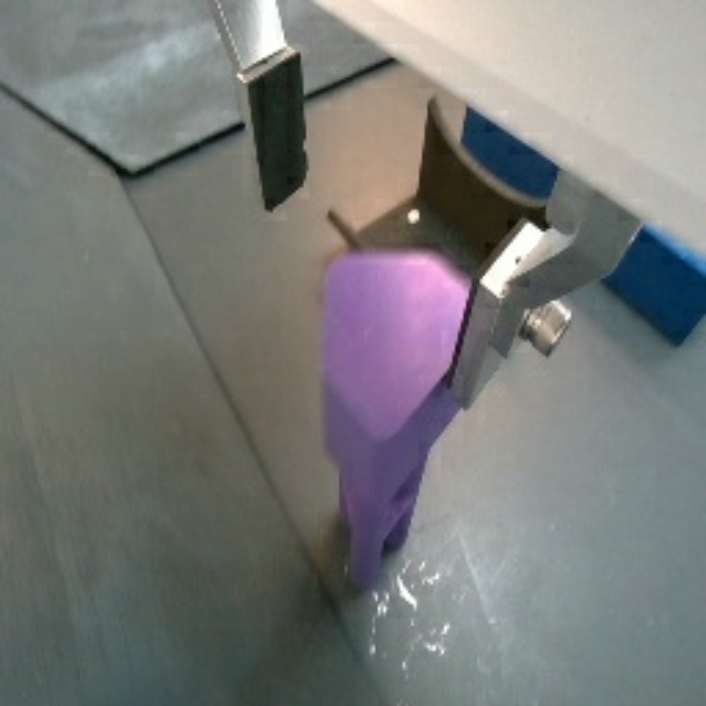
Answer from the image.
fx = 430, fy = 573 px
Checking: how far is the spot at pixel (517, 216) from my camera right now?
It's 12.1 in away.

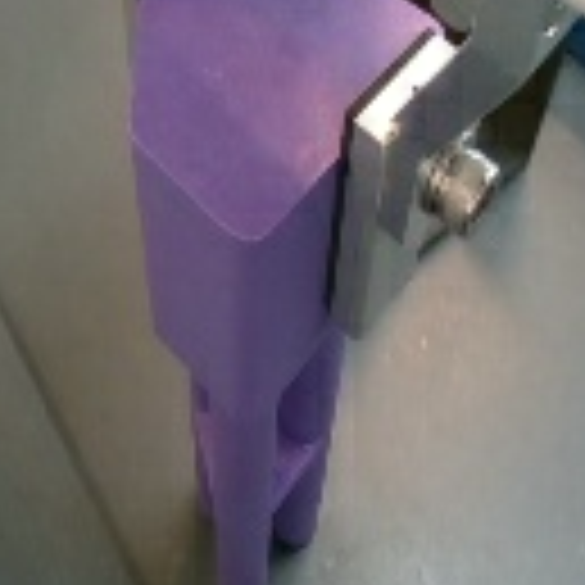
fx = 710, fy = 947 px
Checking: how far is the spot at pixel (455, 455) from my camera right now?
It's 10.2 in away.

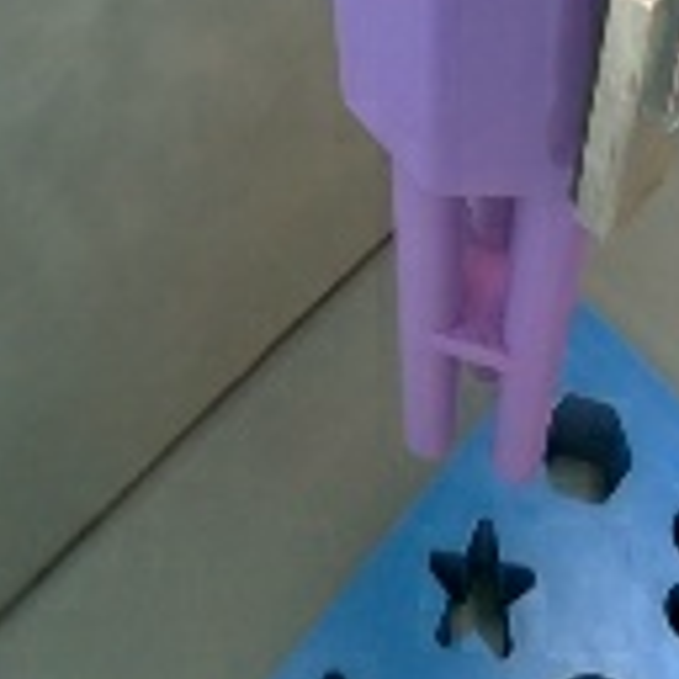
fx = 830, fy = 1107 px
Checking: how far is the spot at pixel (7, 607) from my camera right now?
It's 17.2 in away.

